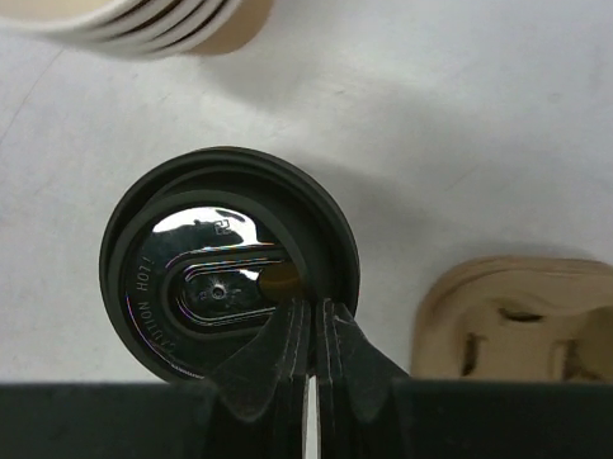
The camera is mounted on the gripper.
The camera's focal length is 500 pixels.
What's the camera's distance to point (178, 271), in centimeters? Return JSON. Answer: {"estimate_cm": 16.0}
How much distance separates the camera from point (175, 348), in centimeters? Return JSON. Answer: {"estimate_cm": 16.9}
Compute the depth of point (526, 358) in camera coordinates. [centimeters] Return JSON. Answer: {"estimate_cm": 24.1}
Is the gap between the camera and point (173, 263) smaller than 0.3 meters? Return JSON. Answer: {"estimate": true}
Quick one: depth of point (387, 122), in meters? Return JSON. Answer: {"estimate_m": 0.250}
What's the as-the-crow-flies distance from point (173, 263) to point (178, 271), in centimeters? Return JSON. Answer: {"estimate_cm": 0.3}
